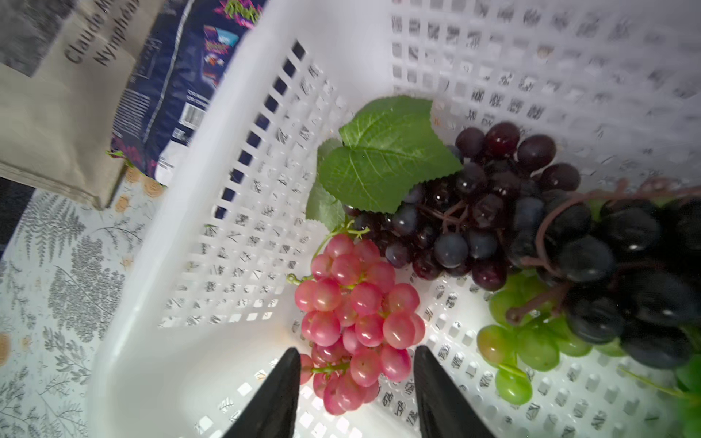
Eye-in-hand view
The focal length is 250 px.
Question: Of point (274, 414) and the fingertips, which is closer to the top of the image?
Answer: the fingertips

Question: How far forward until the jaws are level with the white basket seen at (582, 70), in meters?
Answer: 0.065

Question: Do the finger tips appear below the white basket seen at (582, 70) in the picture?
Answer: yep

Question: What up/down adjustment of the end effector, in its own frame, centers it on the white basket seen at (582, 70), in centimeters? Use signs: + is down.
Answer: -9.5

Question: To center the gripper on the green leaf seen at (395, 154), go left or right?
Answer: right

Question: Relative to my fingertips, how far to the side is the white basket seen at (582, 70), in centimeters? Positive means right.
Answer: 10.2

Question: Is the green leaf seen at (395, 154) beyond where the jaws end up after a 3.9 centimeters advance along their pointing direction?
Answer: yep

